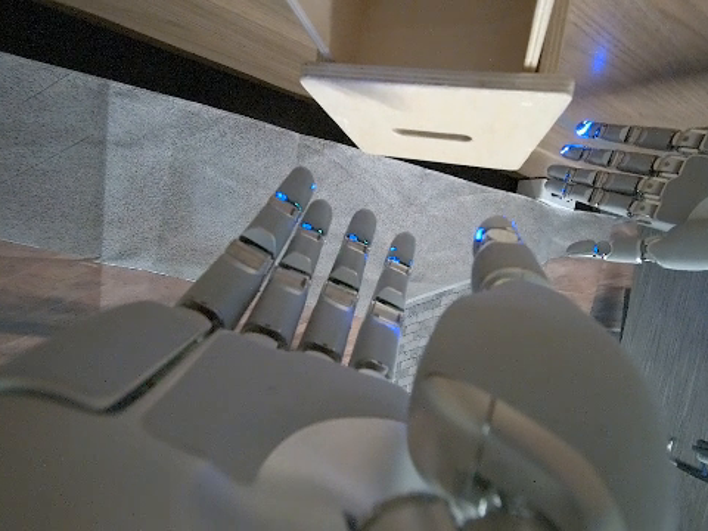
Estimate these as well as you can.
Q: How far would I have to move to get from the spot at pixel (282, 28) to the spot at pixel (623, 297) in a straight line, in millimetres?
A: 1063 mm
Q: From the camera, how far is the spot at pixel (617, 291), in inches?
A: 35.0 in
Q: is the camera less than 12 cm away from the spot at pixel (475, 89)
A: Nope
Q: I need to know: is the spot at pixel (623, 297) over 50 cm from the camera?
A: Yep
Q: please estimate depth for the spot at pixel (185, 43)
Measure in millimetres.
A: 434 mm
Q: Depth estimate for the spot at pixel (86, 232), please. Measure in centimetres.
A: 41.4 cm
